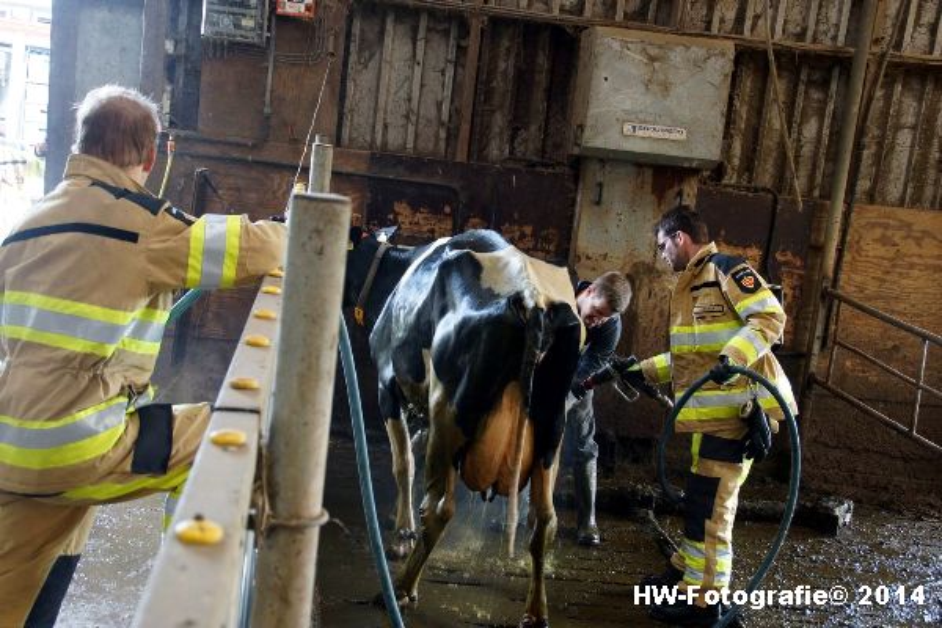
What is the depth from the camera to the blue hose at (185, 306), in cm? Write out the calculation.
Edges: (199, 288), (168, 321)
Physical span across the line of sight ≈ 17.7 cm
Apparent span = √((199 − 168)² + (321 − 288)²) = 45 px
Focal length ≈ 800 px
Depth = focal length × physical span / apparent span = 800 × 17.7 / 45 = 314.7 cm
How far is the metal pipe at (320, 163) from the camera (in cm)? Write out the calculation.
Edges: (323, 135), (319, 193)
Physical span across the line of sight ≈ 26.8 cm
Apparent span = √((323 − 319)² + (193 − 135)²) = 58 px
Depth = focal length × physical span / apparent span = 800 × 26.8 / 58 = 369.7 cm
